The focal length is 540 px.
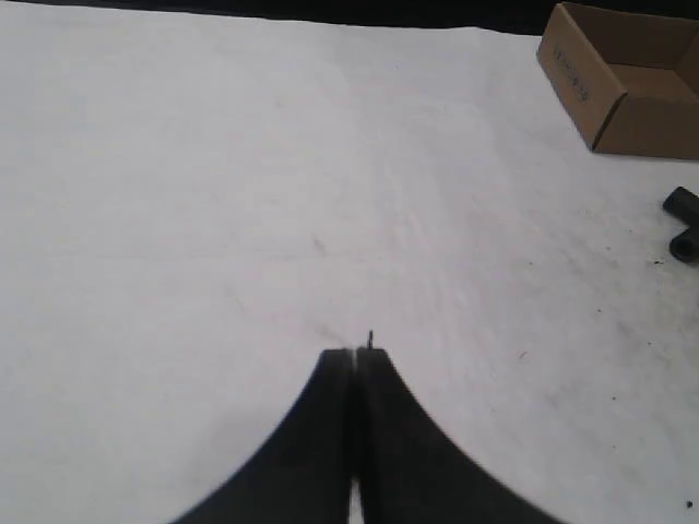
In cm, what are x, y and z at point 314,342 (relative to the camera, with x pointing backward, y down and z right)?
(-26.2, 5.0, -1.8)

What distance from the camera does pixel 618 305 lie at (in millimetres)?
307

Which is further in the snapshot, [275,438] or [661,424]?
[661,424]

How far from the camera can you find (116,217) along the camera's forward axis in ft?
0.992

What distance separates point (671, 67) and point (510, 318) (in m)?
0.410

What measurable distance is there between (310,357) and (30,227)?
16.6 centimetres

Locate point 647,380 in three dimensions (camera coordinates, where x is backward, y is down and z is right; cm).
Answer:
(-27.1, 7.1, 14.8)

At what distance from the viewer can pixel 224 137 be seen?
0.373m

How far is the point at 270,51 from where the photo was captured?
472 mm

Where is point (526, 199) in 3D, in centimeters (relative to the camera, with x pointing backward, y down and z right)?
(-37.0, -2.7, 12.1)

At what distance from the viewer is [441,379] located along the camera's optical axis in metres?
0.255

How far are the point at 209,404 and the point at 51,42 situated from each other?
34.8 centimetres

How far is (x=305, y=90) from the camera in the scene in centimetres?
43.5

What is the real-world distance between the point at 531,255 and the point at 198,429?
0.213 metres

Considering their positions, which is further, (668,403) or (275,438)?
(668,403)

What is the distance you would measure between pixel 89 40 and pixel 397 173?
27.6 cm

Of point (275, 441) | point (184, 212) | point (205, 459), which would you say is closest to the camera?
point (275, 441)

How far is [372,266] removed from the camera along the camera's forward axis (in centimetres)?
30.3

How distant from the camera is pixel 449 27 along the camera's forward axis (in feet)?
1.974

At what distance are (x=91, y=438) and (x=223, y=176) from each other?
17.5cm

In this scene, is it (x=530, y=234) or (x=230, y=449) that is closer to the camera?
(x=230, y=449)

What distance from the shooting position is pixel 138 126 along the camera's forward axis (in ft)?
1.203

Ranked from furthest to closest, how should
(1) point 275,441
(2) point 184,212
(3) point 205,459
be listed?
(2) point 184,212 > (3) point 205,459 > (1) point 275,441
